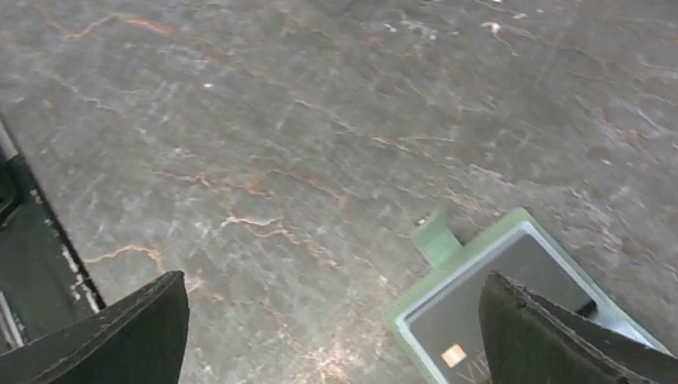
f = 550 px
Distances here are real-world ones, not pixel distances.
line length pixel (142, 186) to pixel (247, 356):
165 mm.
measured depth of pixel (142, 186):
424 mm.
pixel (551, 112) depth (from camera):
341 mm.
